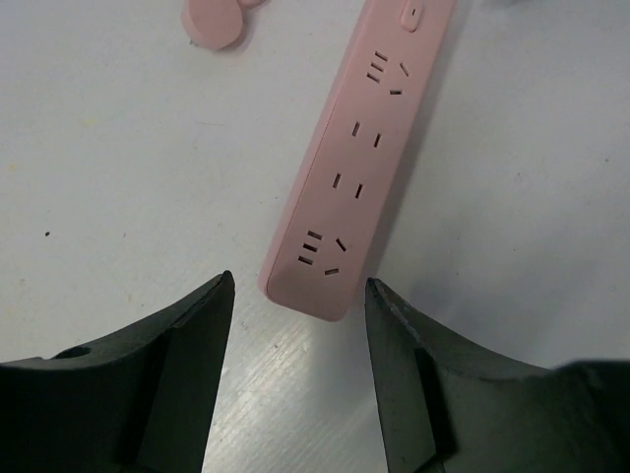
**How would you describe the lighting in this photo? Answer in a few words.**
Dim, with soft shadows

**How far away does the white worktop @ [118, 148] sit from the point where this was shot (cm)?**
Maybe 26.6 cm.

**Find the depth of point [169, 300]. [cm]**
About 23.4 cm from the camera.

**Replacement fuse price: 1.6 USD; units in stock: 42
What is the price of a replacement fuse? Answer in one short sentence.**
A replacement fuse costs 1.6 USD.

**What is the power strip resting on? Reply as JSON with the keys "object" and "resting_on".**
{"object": "power strip", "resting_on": "pale flat surface"}

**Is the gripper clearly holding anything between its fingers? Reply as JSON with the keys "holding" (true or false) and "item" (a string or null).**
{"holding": false, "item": null}

